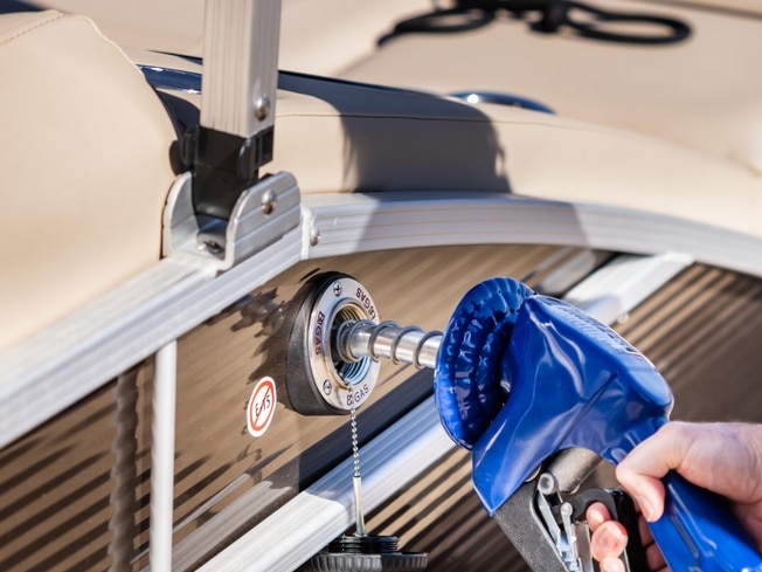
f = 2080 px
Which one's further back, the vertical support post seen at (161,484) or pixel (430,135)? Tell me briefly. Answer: Pixel (430,135).
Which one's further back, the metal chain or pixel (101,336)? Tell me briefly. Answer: The metal chain.
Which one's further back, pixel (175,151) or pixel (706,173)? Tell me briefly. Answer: Pixel (706,173).
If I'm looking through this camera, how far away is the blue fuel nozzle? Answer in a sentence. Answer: The camera is 1.44 metres from the blue fuel nozzle.
